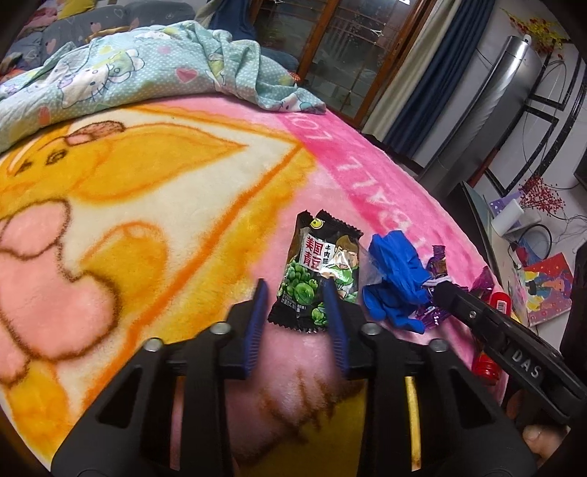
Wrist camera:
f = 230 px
<question>So how far away from us is the fleece blanket near [367, 176] in this picture in inches? Reply in plain English.</question>
<answer>Approximately 10.0 inches.</answer>
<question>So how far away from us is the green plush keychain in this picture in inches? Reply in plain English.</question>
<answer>The camera can't see the green plush keychain from here.</answer>
<question>Is the black green-pea snack packet less than 10 inches out from the lens? Reply YES or NO.</question>
<answer>YES</answer>
<question>What is the depth value of pixel [240, 148] in inches? Reply in plain English.</question>
<answer>It's about 8.0 inches away.</answer>
